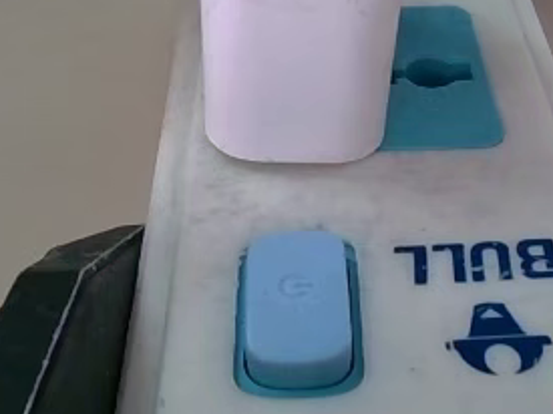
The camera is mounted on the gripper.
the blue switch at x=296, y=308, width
1.2 centimetres
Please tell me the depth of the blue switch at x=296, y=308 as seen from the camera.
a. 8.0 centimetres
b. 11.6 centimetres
a
